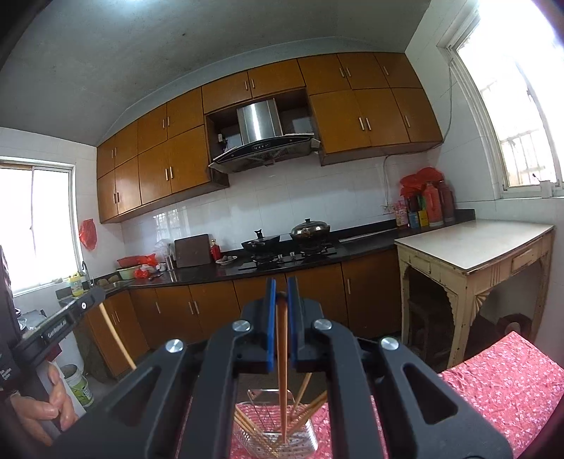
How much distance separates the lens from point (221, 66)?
1536mm

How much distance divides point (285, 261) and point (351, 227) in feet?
2.42

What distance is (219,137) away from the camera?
1844 millimetres

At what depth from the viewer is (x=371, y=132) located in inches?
56.16

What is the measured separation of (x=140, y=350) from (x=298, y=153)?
2331 millimetres

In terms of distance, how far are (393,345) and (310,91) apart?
1813 mm

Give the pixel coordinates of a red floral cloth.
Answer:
(511, 384)

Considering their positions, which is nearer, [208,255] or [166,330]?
[166,330]

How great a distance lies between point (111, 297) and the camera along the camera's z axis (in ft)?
4.50

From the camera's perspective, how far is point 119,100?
1496 mm

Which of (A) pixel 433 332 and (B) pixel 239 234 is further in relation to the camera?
(B) pixel 239 234

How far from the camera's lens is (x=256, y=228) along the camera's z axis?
196.6 centimetres

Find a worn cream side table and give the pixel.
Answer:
(475,254)

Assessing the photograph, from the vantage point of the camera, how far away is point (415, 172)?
5.704 ft

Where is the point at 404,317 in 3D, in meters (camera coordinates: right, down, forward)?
(0.840, 0.594, 1.222)

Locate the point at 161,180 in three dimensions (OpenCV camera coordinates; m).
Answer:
(-1.056, -0.439, 1.676)

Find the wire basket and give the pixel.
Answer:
(275, 436)

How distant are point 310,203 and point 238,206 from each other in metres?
0.66

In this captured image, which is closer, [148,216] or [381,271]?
[381,271]

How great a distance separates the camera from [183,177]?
164.5 cm

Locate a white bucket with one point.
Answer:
(79, 384)
